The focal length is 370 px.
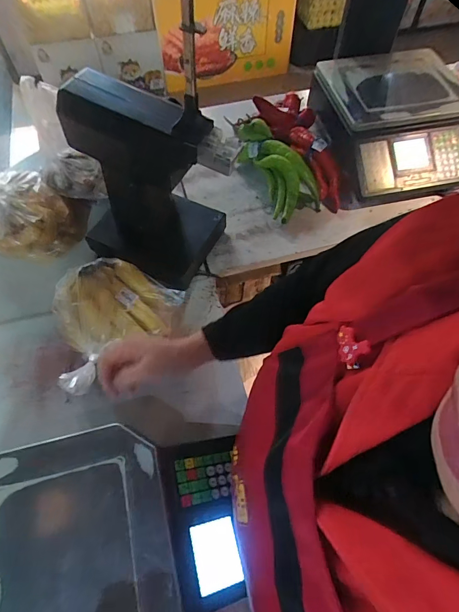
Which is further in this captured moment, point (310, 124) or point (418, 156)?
point (310, 124)

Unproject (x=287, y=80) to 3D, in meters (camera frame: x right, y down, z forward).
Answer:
(0.323, -1.254, 2.072)

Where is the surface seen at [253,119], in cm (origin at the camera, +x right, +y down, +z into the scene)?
(6.3, -48.1, 96.6)

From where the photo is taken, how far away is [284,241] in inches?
35.87

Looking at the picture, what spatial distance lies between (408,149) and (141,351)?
80.4 cm

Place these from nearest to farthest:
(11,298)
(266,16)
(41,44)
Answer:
(11,298) → (266,16) → (41,44)

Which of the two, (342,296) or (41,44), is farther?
(41,44)

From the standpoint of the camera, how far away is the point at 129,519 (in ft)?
1.657

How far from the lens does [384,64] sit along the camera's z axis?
93.0 cm

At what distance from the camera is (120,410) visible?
2.310 ft

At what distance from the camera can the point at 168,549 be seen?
498mm

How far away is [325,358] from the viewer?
1.026ft

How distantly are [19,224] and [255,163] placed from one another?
580 mm

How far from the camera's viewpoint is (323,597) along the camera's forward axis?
0.833 feet

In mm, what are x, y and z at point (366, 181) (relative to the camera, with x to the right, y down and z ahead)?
(325, -294, 881)

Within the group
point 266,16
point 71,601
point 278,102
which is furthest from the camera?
point 266,16

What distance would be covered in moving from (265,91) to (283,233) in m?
1.699

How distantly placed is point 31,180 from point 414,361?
90.2 cm

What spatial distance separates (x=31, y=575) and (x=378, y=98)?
111.3cm

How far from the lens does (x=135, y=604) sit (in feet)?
1.514

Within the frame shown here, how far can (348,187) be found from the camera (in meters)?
1.034

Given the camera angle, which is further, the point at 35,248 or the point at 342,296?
the point at 35,248

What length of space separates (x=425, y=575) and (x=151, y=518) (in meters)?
0.405
